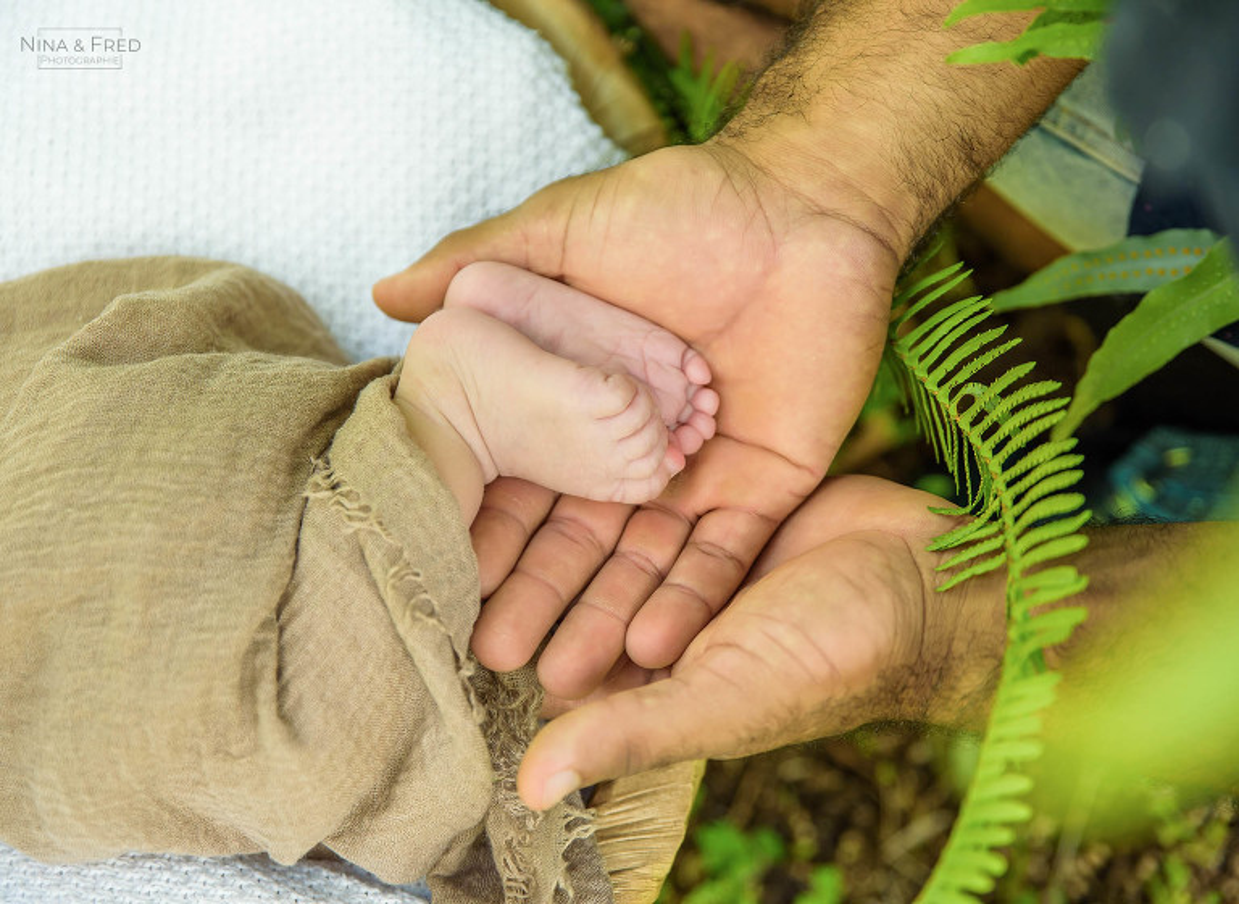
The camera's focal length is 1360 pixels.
Seen from the camera, the blurred green leaf seen at column 1112, row 270 lies at a depth of 0.47 meters.
Taking depth into account, the blurred green leaf seen at column 1112, row 270 and pixel column 1059, row 325 are 0.17 meters apart.
The distance separating pixel column 312, row 468 and pixel column 852, row 217 is roughly 0.19 meters.
The depth at pixel column 578, row 336 is 0.43 meters.
Checking pixel column 1059, row 325 against pixel column 312, row 468, the one with less depth is pixel column 312, row 468.
